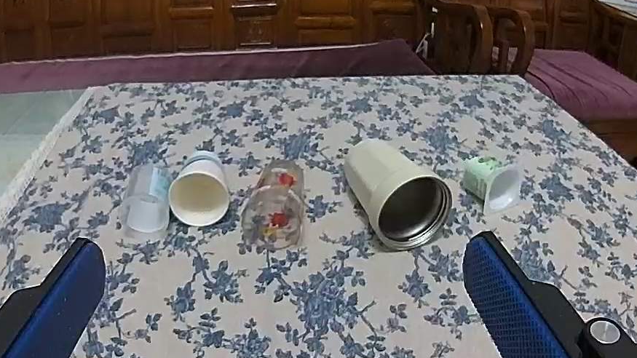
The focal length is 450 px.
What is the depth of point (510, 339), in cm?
8.3
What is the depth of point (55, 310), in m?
0.083
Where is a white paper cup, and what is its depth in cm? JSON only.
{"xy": [199, 195], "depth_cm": 49.8}
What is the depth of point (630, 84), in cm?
116.2
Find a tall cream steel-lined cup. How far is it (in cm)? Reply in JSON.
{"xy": [405, 201], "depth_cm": 50.3}
